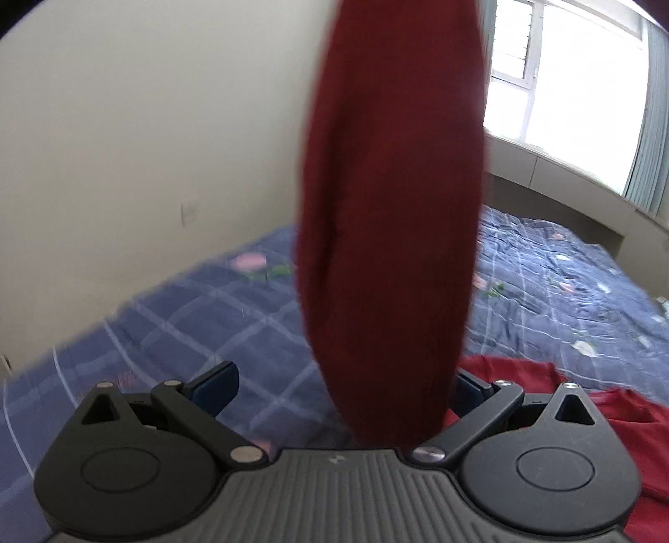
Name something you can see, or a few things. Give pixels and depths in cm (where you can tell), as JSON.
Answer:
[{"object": "plain wall", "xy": [146, 146], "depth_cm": 81.2}, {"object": "dark red garment", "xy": [393, 208]}, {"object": "brighter red garment", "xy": [637, 447]}, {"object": "blue plaid floral quilt", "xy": [188, 317], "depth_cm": 28.7}]

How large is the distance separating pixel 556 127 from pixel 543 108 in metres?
0.155

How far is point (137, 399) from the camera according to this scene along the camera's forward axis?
8.1cm

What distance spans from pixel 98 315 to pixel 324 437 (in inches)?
41.70

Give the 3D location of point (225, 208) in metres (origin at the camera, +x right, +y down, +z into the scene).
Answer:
(-0.500, -0.360, 1.273)

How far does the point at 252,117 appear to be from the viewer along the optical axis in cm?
118.7

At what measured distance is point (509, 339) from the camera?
14.07 inches

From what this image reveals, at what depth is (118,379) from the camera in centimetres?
20.5

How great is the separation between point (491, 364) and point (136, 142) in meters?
1.097

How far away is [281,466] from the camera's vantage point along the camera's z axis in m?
0.056

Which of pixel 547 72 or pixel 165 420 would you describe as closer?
pixel 165 420

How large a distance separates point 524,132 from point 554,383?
2077mm

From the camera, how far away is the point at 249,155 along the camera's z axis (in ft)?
4.185

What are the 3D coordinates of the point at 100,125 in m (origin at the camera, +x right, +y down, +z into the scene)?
(-0.710, -0.491, 0.621)

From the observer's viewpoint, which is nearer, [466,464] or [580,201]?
[466,464]

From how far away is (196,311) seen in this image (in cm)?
29.6

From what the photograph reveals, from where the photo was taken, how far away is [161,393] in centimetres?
8.3

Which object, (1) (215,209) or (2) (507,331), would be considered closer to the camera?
(2) (507,331)
